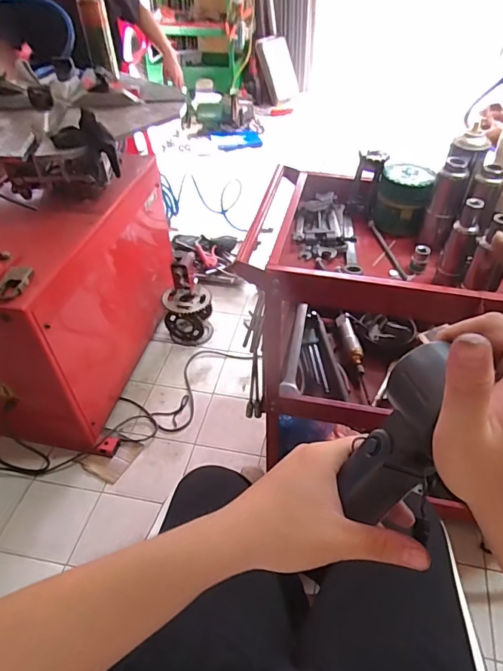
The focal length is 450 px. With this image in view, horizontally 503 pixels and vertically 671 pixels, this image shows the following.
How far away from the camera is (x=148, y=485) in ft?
4.083

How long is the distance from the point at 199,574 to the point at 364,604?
270mm

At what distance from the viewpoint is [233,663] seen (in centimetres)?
44.5

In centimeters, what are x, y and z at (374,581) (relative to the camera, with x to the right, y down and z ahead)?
(14.0, 28.0, 47.5)

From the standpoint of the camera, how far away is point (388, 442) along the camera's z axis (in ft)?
0.943

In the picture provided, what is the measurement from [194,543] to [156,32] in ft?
9.175

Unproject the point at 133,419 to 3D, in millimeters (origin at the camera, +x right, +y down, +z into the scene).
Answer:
(-367, 270, 1403)

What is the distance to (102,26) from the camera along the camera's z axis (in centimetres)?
137.9

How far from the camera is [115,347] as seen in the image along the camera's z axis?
5.016 feet

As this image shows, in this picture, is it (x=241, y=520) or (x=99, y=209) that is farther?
(x=99, y=209)

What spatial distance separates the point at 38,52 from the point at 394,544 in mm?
2719

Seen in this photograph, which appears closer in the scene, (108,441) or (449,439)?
(449,439)

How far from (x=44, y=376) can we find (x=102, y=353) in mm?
375

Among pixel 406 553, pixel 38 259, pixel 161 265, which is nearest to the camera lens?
pixel 406 553

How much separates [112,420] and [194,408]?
0.834ft

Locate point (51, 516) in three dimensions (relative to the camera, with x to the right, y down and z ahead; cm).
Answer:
(-53.6, 49.2, 117.5)

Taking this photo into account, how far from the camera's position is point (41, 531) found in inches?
45.35

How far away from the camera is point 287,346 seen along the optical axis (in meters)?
1.043

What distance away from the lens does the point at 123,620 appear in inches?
11.07

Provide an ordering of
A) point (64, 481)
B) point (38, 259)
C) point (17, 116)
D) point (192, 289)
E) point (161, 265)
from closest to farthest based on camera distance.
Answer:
point (38, 259), point (64, 481), point (17, 116), point (192, 289), point (161, 265)

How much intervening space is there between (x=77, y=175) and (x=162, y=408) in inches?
27.29

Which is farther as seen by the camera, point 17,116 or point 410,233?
point 17,116

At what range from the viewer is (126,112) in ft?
4.186
